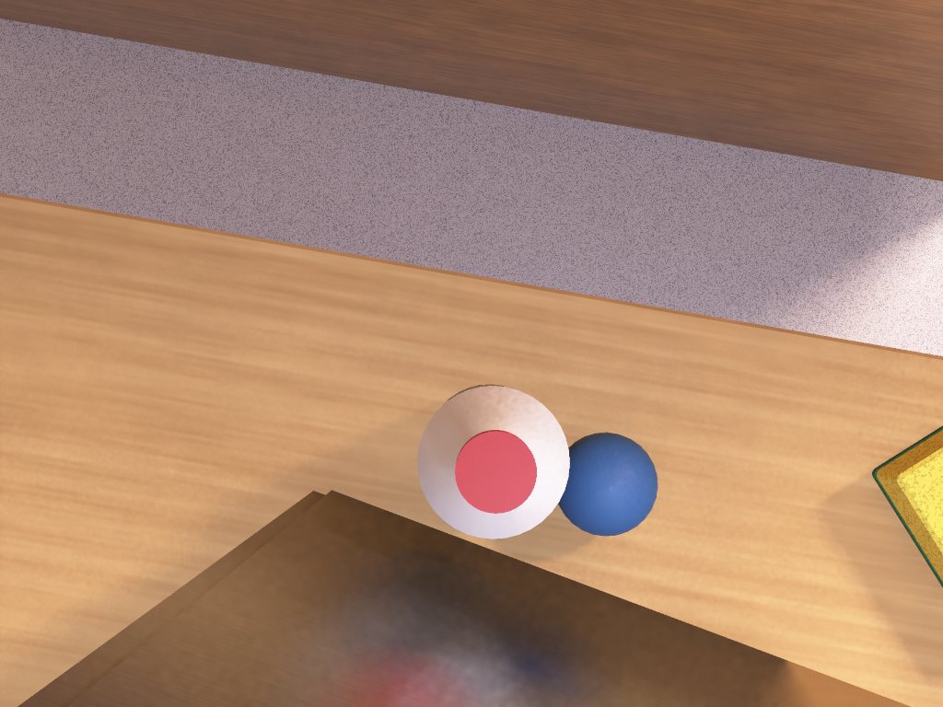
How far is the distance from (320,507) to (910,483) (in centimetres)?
27.5

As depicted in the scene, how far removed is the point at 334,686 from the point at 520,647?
5.03 inches

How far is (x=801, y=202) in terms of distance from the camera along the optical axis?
1.383 m

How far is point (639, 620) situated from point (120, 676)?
35.3cm

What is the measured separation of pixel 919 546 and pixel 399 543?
26.7cm

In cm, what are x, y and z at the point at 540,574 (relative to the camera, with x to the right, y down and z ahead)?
(3.3, 10.7, 57.1)

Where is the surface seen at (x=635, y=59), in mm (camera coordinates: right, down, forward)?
(154, -275, 1108)

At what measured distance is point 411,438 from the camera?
0.596m

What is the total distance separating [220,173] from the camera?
4.538ft

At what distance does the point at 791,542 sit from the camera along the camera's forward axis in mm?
595

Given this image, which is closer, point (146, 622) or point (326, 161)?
point (146, 622)

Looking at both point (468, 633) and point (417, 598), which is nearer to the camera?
point (468, 633)

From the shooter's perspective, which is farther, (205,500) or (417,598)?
(205,500)

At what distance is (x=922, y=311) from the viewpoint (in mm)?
1380

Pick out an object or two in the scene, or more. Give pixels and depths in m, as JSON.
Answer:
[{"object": "bottle", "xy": [493, 461], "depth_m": 0.433}]

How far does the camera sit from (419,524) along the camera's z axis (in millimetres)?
590

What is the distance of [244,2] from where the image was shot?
1143mm

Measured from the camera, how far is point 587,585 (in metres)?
0.593
